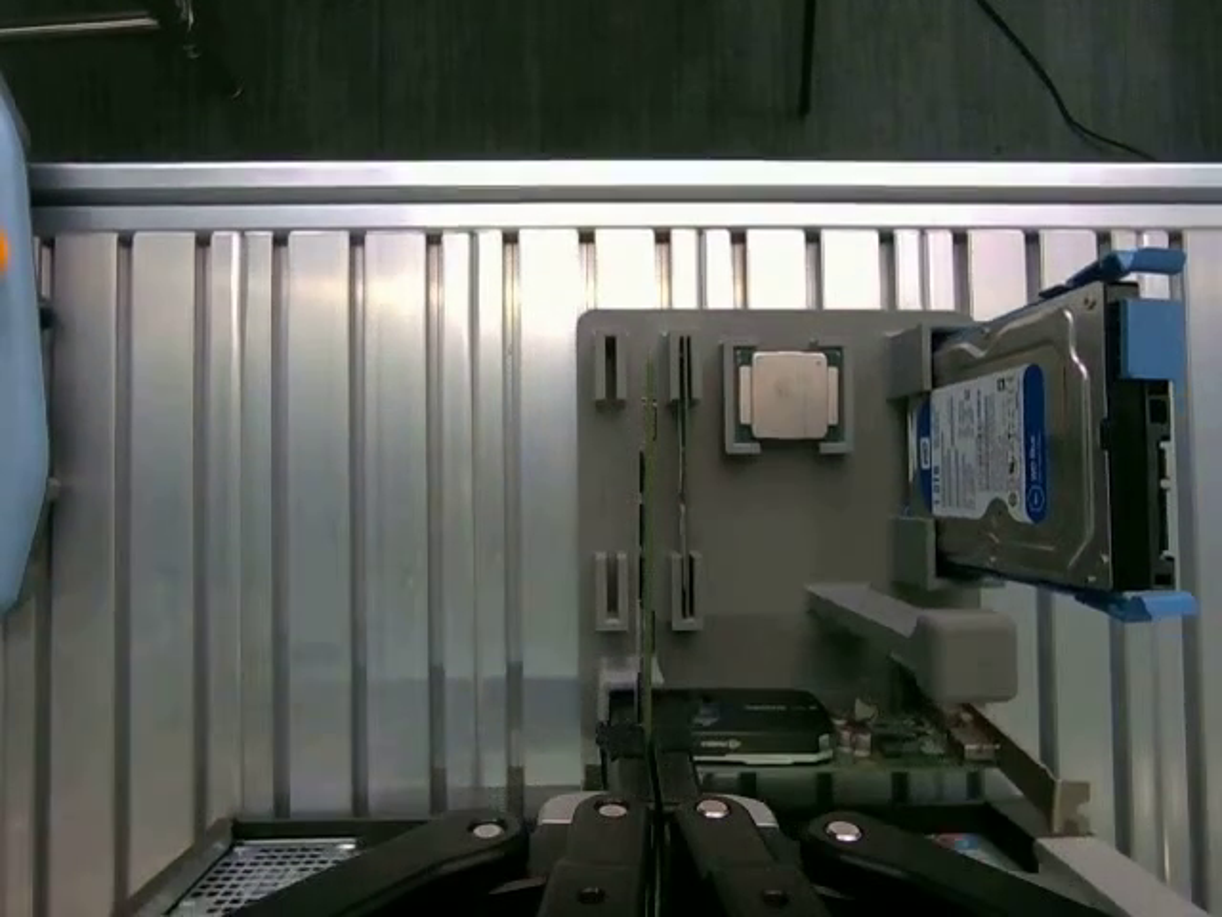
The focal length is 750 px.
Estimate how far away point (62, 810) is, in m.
0.373
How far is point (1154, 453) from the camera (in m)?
0.239
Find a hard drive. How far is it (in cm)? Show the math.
Position in the image: (1041, 428)
Edge pixels: (1039, 584), (1048, 299)
Apparent span = √((1048 - 1039)² + (584 - 299)²) = 285 px
Actual span ≈ 10.3 cm
Depth = focal length · actual span / apparent span = 750 · 10.3 / 285 = 27.1 cm
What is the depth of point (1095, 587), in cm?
24.4
